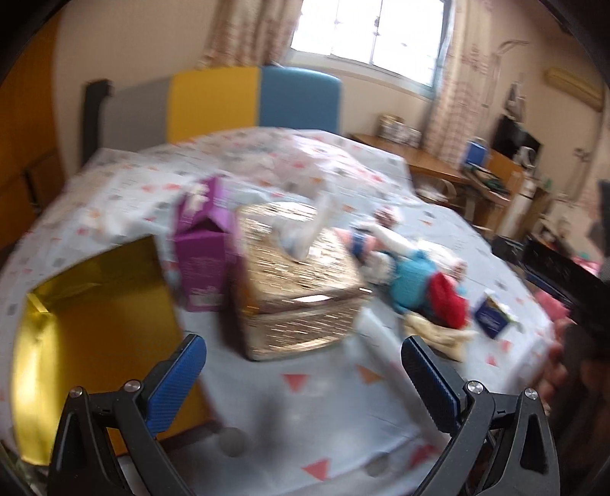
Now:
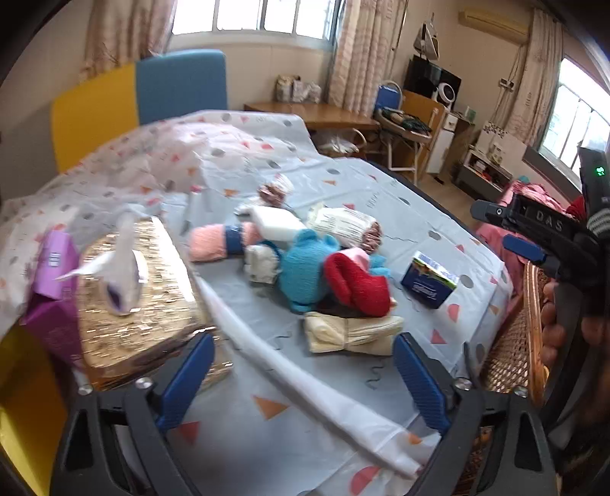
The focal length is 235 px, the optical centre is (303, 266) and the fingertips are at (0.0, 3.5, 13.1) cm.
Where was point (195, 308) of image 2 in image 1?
[358, 274]
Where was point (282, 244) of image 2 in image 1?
[398, 257]
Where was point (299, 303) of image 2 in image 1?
[402, 304]
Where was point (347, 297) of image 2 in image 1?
[439, 306]
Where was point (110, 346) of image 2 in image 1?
[283, 280]
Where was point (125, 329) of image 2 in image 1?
[300, 271]
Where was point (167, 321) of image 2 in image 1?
[337, 276]
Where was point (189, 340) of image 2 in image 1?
[355, 294]
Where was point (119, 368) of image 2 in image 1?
[289, 298]
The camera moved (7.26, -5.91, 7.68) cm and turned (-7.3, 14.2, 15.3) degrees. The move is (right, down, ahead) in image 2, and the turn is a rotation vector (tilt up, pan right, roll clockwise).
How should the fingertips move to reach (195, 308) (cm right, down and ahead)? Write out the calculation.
Same point in image 1: (358, 274)
Lens distortion: too large to triangulate
Depth by eye ≈ 15.7 cm
Right of the camera ≈ -7.9 cm
Down from the camera ≈ 3.1 cm
Offset = (right, down, depth) − fingertips = (-7.9, 3.1, 15.7) − (0.0, 3.5, 13.1) = (-7.9, -0.4, 2.6) cm
Would closing now pinch that exact spot? no
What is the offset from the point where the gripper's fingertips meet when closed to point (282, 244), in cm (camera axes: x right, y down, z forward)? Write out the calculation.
Same point in image 1: (398, 257)
Lens distortion: too large to triangulate
Depth by eye ≈ 28.5 cm
Right of the camera = (x − centre x) × depth / focal length = (282 − 303) × 28.5 / 235 = -2.5 cm
Down from the camera = (y − centre y) × depth / focal length = (244 − 266) × 28.5 / 235 = -2.7 cm
Offset = (right, down, depth) − fingertips = (-2.5, -2.7, 28.5) − (0.0, 3.5, 13.1) = (-2.5, -6.2, 15.4) cm
Would closing now pinch that exact spot? no
